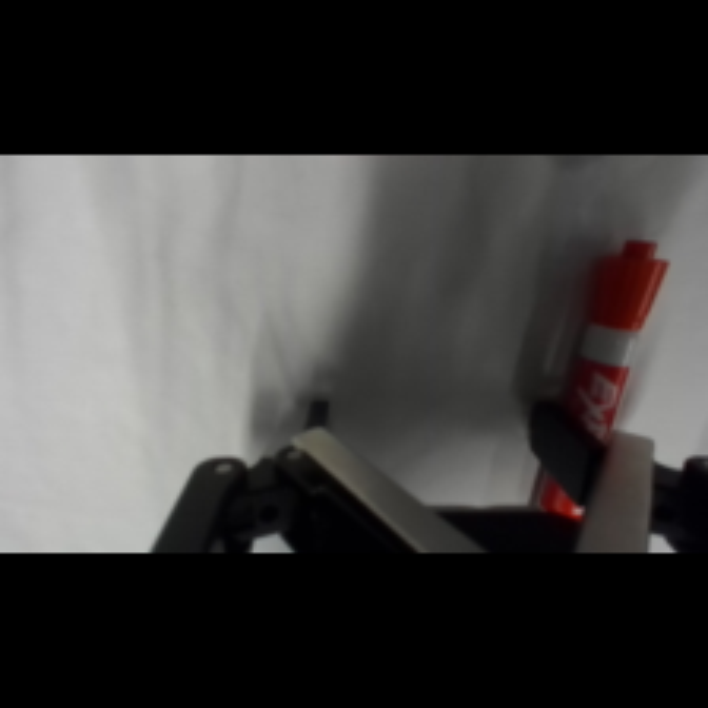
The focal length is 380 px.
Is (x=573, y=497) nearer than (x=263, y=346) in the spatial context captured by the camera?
Yes

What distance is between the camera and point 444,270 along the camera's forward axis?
0.135 m

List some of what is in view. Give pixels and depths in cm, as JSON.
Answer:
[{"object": "red pen", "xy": [608, 355], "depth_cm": 12.6}]

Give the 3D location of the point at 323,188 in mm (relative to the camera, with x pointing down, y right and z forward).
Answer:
(-57, -11, 128)

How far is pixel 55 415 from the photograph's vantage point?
0.157 metres

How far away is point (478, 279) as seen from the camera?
0.136m

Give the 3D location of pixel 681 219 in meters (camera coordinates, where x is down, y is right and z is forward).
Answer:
(-0.047, 0.109, 0.128)

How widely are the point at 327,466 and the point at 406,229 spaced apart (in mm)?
84

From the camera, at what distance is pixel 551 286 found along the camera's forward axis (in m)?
0.136

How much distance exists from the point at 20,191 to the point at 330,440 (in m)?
0.136

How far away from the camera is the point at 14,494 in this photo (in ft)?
0.554

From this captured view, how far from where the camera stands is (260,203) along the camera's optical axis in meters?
0.130

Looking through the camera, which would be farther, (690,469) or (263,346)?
(263,346)

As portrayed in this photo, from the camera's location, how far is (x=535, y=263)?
0.439 feet

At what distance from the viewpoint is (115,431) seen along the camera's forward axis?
6.23 inches

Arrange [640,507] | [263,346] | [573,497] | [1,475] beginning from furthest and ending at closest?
[1,475] > [263,346] > [573,497] > [640,507]

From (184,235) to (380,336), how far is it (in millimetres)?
78
